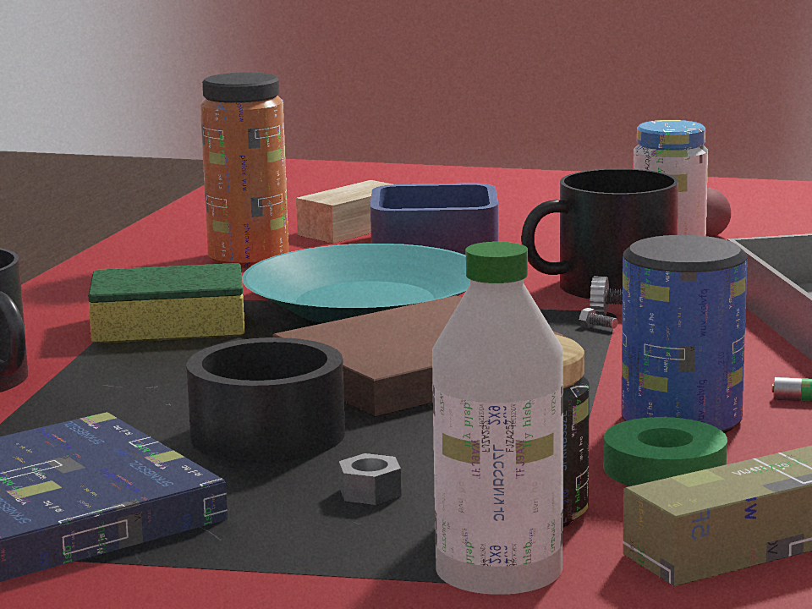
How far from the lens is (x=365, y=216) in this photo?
162.9 cm

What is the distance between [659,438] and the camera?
1.10 metres

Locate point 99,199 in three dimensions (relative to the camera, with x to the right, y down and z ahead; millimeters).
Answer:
(-937, -322, 5755)

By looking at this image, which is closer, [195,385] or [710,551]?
[710,551]

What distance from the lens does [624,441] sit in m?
1.08

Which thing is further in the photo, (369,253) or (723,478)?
(369,253)

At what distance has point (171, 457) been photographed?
1055 millimetres

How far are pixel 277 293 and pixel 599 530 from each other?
484mm

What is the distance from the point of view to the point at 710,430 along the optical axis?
108.9 centimetres

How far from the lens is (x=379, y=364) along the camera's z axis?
3.944 ft

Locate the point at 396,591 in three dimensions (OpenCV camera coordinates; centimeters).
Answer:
(-0.5, 14.2, 93.3)

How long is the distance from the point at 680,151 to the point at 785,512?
1.990 feet

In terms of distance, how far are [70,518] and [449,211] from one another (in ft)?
2.05

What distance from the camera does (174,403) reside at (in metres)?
1.21

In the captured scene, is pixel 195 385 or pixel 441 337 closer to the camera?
pixel 441 337

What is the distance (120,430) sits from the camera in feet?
3.61

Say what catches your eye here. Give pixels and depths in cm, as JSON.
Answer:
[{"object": "tray", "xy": [435, 222], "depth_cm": 153.3}, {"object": "jar", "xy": [244, 167], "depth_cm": 150.7}]

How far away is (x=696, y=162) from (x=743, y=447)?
45.0 cm
